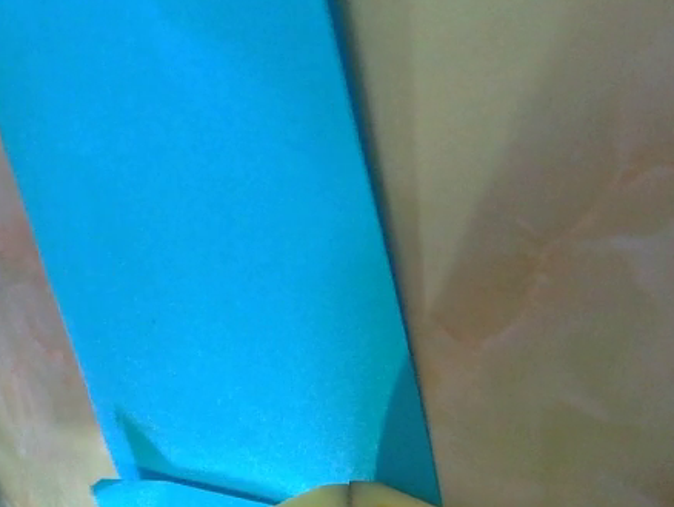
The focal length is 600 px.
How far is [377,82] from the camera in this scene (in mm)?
74

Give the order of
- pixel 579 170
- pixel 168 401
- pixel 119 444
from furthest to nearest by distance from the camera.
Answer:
pixel 119 444, pixel 168 401, pixel 579 170

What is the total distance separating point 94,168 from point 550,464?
103 millimetres

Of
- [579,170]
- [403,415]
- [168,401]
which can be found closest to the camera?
[579,170]

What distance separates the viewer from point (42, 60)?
128 mm

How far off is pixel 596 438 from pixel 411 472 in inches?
1.12

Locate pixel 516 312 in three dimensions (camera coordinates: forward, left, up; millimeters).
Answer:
(68, -20, -7)

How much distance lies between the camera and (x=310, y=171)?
0.274 ft

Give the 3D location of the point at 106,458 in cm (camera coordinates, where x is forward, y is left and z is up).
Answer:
(16.4, 6.4, -5.7)

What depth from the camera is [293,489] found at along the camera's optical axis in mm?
105

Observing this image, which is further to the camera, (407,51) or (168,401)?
(168,401)

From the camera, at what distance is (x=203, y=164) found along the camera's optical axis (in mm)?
99

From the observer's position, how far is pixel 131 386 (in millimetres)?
139

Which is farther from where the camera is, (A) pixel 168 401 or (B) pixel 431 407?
(A) pixel 168 401

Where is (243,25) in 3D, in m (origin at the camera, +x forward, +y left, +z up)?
(0.085, 0.013, 0.032)

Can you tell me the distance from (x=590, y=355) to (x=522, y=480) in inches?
0.78

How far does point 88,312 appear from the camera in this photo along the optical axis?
145 millimetres

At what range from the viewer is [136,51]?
10.4 cm

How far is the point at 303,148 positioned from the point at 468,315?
0.105ft

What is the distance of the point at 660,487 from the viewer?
6.1 centimetres

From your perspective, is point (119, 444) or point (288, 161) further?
point (119, 444)

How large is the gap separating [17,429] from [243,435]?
0.492 feet

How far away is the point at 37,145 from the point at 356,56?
0.097 metres
